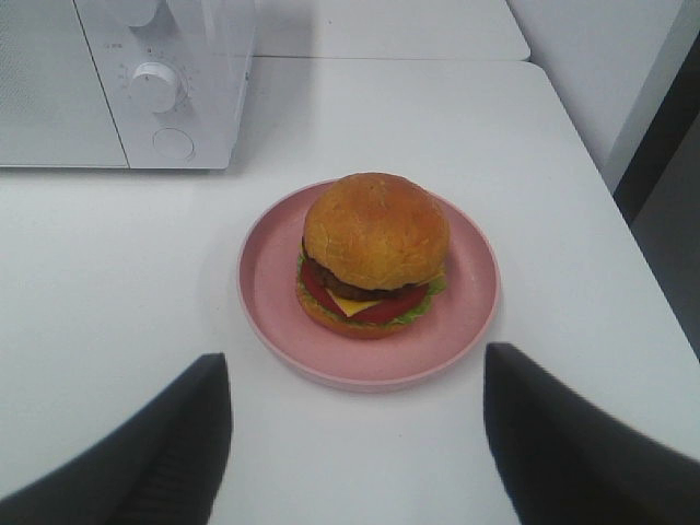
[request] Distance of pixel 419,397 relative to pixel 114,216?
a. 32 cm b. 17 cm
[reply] a.
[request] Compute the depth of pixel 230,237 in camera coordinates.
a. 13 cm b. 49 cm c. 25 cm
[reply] b.
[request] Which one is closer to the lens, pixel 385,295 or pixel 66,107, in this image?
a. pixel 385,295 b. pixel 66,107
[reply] a.
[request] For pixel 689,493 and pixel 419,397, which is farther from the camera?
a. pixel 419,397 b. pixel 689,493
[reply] a.
